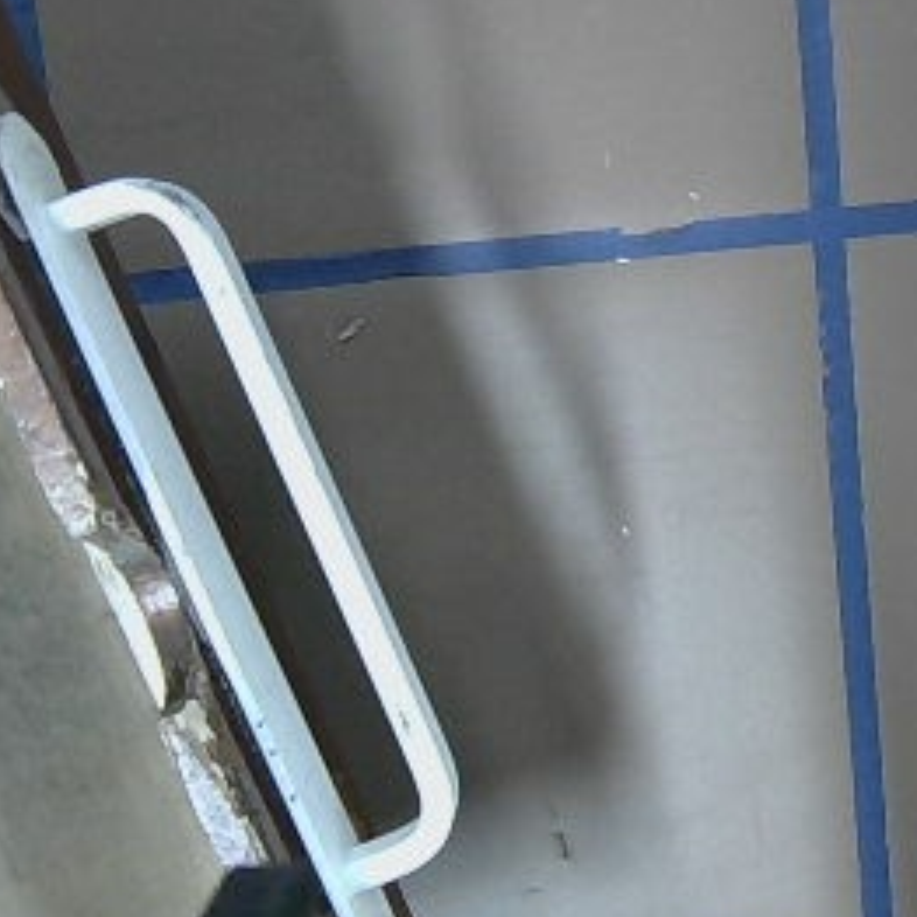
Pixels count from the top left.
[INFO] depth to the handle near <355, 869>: 14.5 in
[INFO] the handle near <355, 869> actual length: 6.6 in
